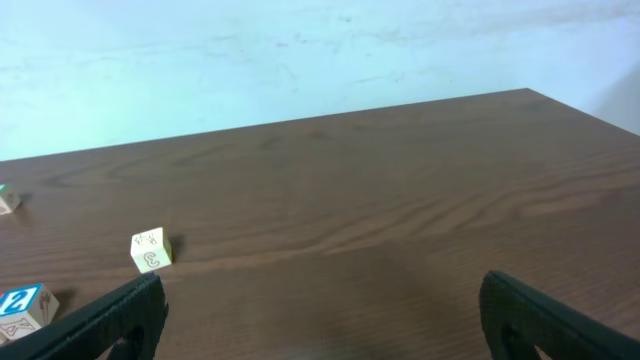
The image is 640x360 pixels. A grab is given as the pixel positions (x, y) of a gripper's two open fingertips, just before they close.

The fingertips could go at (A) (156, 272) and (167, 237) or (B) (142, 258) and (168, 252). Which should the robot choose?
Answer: A

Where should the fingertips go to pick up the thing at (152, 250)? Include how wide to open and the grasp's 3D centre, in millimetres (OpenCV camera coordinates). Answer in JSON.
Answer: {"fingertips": [[127, 263], [181, 248]], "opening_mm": 54, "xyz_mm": [-168, 80, 337]}

